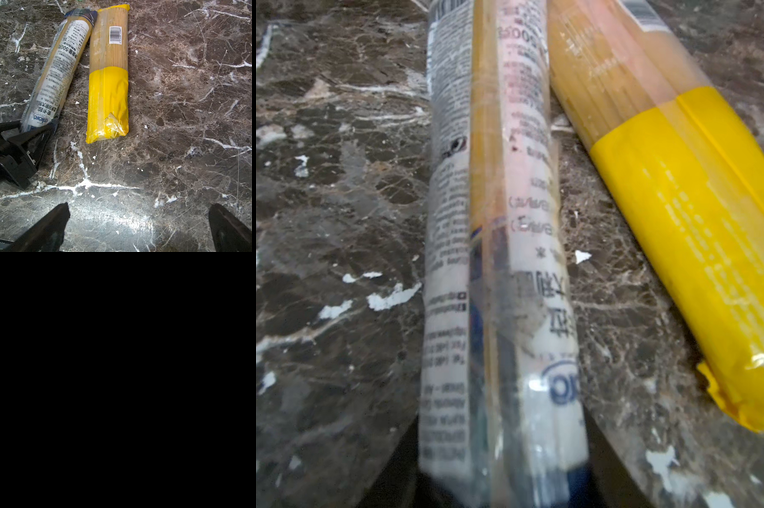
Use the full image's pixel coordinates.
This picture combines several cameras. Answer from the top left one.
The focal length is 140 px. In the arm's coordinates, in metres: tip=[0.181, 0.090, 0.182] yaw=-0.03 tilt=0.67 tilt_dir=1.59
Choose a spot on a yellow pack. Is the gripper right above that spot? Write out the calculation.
Yellow pack: at (108, 87)
Spot straight below the gripper: (140, 179)
Offset right in the image ≈ -0.057 m
Offset up in the image ≈ 0.155 m
Image right, in the arm's axes = (cos(yaw), sin(yaw)) = (cos(-0.03), sin(-0.03)) = (1.000, -0.030)
Image up, in the arm's axes = (-sin(yaw), cos(yaw)) = (0.030, 1.000)
Move = offset right × image right + offset up × image up = -0.057 × (1.000, -0.030) + 0.155 × (0.030, 1.000) = (-0.052, 0.157) m
Target = tip + move = (0.181, 0.090) + (-0.052, 0.157) = (0.129, 0.247) m
Distance to move = √((-0.052)² + 0.157²) = 0.165 m
Lined up (within 0.02 m)? 0.165 ≥ 0.02, so no
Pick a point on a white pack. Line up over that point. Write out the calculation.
White pack: at (60, 65)
Spot straight below the gripper: (140, 179)
Offset right in the image ≈ -0.146 m
Offset up in the image ≈ 0.195 m
Image right, in the arm's axes = (cos(yaw), sin(yaw)) = (cos(-0.03), sin(-0.03)) = (1.000, -0.030)
Image up, in the arm's axes = (-sin(yaw), cos(yaw)) = (0.030, 1.000)
Move = offset right × image right + offset up × image up = -0.146 × (1.000, -0.030) + 0.195 × (0.030, 1.000) = (-0.140, 0.199) m
Target = tip + move = (0.181, 0.090) + (-0.140, 0.199) = (0.041, 0.289) m
Distance to move = √((-0.140)² + 0.199²) = 0.243 m
Already lined up (within 0.02 m)? 0.243 ≥ 0.02, so no
